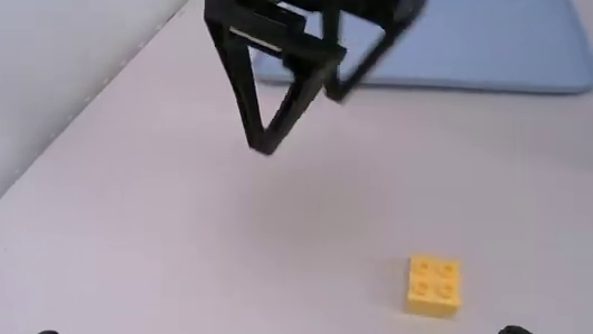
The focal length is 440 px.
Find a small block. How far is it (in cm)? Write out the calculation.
Position in the image: (434, 287)
Edge pixels: (433, 316), (436, 256)
Apparent size = sqrt((436 - 433)**2 + (316 - 256)**2) = 60 px
Physical size ~ 4.1 cm
Distance from the camera = focal length * physical size / apparent size = 440 * 4.1 / 60 = 30.1 cm
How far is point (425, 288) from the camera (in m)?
0.293
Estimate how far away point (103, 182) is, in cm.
44.8
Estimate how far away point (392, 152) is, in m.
0.422
